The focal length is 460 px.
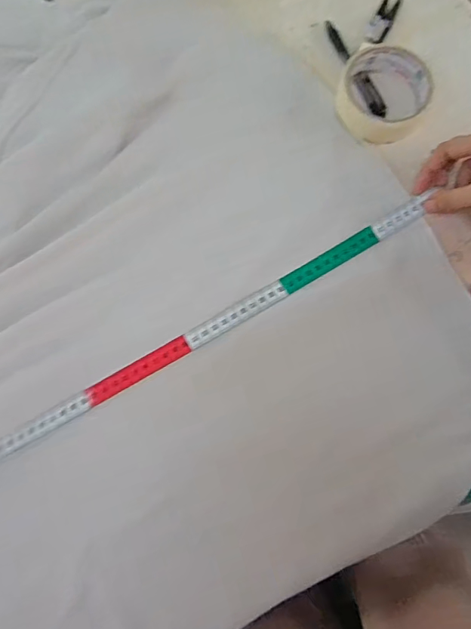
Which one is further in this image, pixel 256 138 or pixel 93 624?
pixel 256 138

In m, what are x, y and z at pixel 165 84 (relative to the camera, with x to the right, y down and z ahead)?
(-0.069, -0.226, 0.466)

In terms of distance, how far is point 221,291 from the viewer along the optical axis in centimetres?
43.3

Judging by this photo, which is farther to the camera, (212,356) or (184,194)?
(184,194)

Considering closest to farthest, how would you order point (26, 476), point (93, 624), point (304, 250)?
1. point (93, 624)
2. point (26, 476)
3. point (304, 250)

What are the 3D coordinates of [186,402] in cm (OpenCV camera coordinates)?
(-4.2, 7.5, 38.3)

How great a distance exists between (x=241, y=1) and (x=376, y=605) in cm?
59.9

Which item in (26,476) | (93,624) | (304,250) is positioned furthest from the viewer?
(304,250)

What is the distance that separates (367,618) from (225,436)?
0.583ft

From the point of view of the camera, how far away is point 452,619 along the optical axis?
0.954 ft

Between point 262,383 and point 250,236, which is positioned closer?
point 262,383

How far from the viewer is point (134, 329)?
407 millimetres

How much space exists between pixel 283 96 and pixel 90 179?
212mm

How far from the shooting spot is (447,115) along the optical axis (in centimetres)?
45.8

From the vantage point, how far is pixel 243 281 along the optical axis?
436 mm

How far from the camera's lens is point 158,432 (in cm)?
36.7

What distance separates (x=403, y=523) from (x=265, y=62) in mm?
460

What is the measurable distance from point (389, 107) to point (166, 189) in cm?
23.4

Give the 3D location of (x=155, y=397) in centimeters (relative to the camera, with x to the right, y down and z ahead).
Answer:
(-6.6, 6.9, 37.4)

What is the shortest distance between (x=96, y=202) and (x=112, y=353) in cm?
14.8

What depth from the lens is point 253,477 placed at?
0.379 m

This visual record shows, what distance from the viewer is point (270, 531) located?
0.364m

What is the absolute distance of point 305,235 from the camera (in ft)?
1.434
